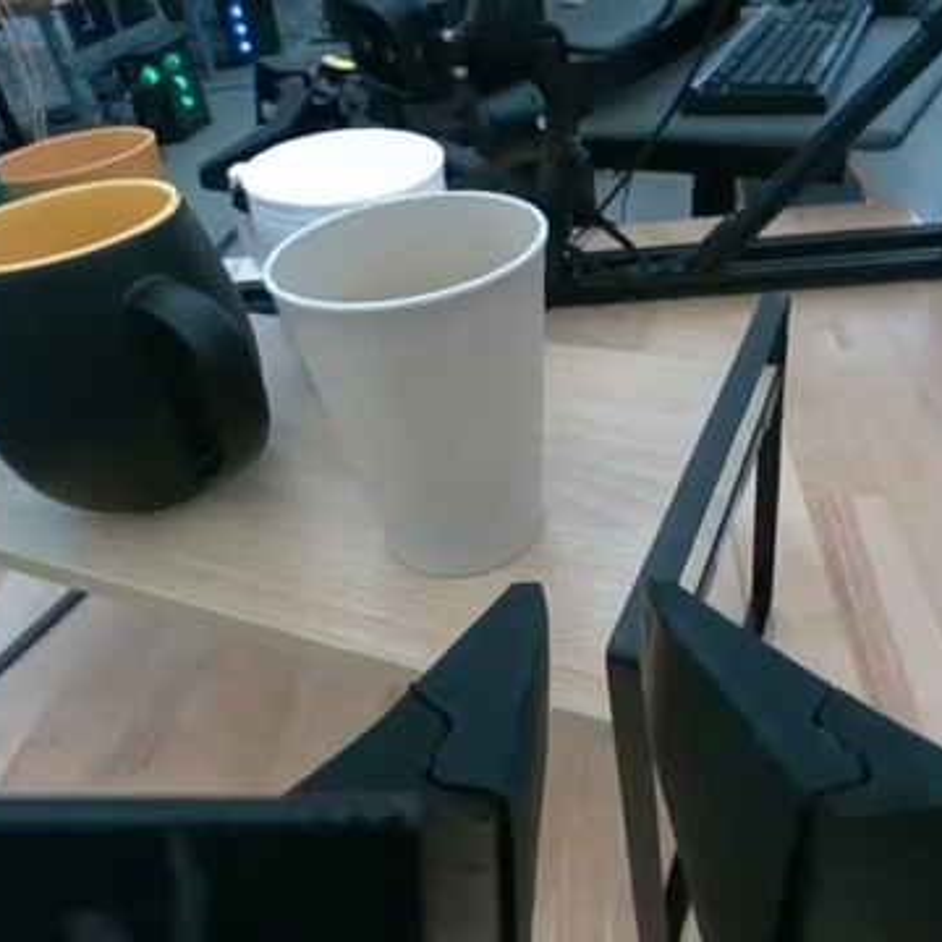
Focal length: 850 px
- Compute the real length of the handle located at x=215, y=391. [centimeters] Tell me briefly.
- 5.4 cm.
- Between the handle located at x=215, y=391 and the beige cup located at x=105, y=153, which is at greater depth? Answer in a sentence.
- The beige cup is deeper.
